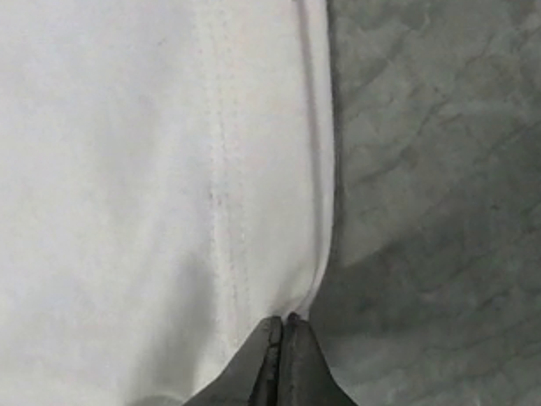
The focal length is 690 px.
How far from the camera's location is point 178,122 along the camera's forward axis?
0.484 ft

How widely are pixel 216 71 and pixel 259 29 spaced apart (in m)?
0.012

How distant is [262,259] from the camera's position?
15.3 centimetres

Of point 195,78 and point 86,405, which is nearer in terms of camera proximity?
point 195,78

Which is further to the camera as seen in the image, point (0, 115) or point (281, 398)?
point (0, 115)

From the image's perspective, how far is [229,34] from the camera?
13.9 cm

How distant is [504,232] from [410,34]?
1.73 inches

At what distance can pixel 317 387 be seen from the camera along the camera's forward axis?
101 millimetres

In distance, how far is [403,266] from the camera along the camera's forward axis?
0.477ft

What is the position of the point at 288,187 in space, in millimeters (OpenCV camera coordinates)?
(4, -3, 146)

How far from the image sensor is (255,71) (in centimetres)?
14.0

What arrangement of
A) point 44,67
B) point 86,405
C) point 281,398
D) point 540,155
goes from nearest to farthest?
point 281,398, point 540,155, point 44,67, point 86,405

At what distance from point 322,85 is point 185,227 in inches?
1.74

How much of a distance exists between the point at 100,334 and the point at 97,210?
32 millimetres

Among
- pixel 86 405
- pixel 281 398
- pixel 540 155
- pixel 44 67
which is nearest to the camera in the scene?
pixel 281 398

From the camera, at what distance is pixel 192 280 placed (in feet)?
0.518

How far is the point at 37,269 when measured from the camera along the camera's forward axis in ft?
0.554

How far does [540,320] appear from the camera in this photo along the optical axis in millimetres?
142

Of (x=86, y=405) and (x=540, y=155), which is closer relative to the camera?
(x=540, y=155)

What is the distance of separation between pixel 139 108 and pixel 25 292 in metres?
0.058

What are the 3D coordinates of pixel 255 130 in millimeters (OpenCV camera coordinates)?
(-3, -15, 144)

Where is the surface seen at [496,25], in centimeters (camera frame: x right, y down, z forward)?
(4.1, -3.2, 12.7)

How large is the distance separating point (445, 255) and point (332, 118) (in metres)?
0.037
